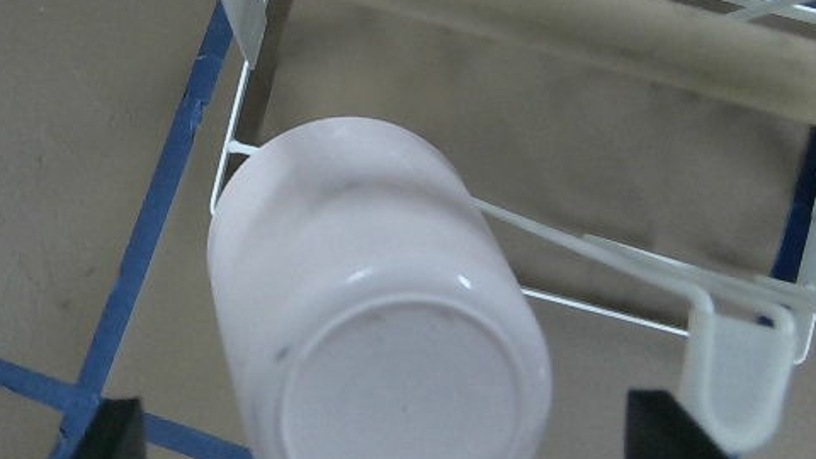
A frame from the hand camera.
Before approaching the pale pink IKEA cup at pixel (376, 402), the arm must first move 0.2 cm left and 1.2 cm up.
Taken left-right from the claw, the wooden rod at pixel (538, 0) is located 2.3 cm right.
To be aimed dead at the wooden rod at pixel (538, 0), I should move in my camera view up.
